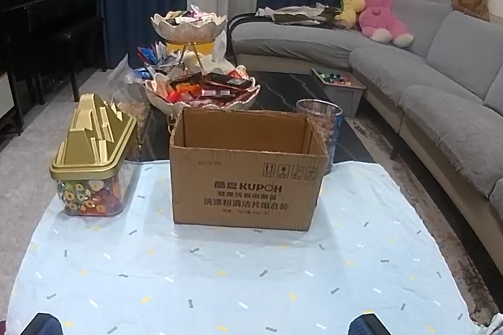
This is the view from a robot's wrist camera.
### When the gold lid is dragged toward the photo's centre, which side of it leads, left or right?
right

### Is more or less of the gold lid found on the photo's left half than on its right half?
more

